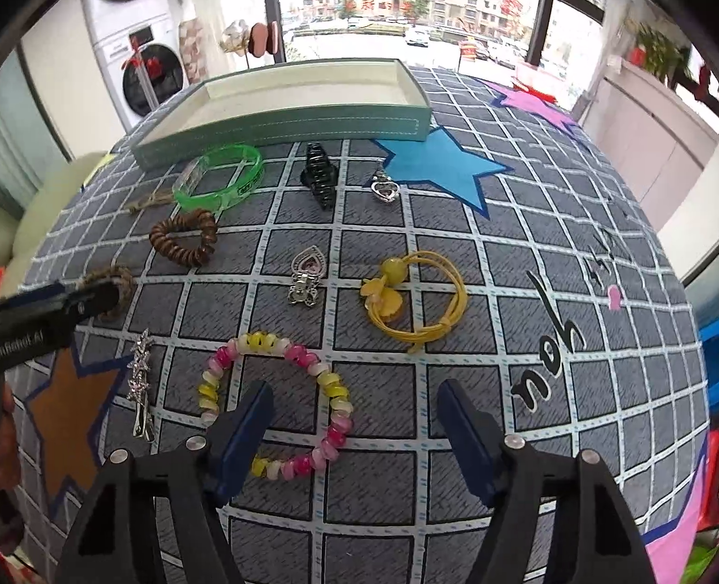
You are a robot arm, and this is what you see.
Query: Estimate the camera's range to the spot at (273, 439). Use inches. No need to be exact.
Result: 4 in
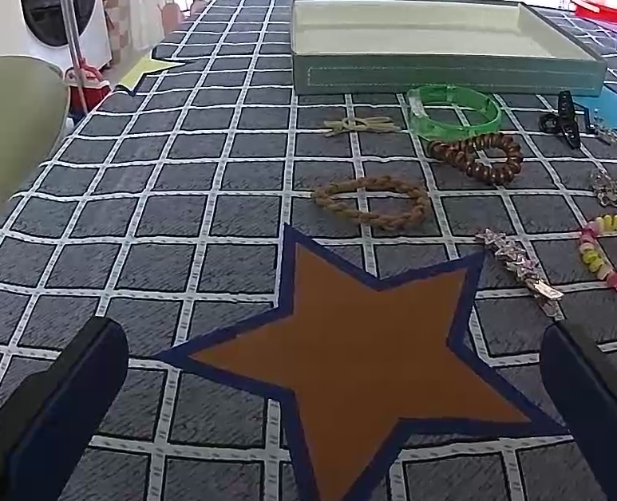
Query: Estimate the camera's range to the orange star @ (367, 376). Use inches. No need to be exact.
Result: 8 in
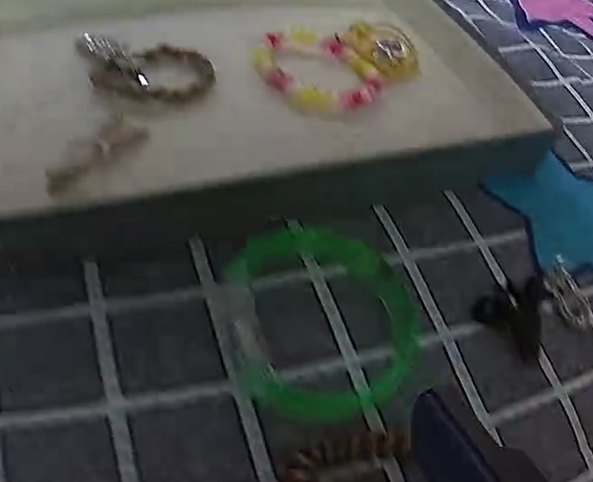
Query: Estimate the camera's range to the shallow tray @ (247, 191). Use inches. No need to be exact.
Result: 8 in
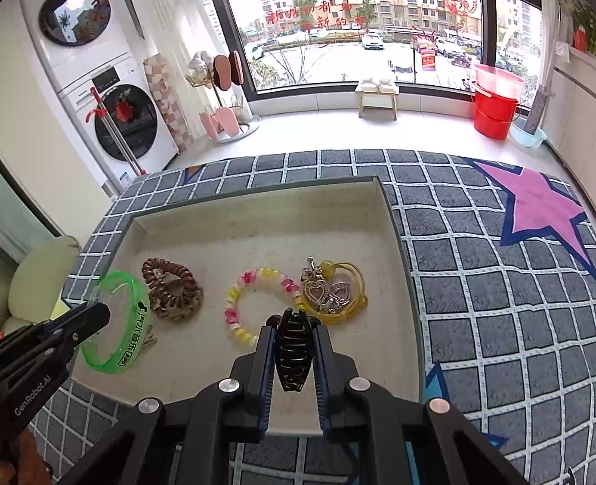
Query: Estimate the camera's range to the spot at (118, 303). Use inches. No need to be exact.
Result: 6 in
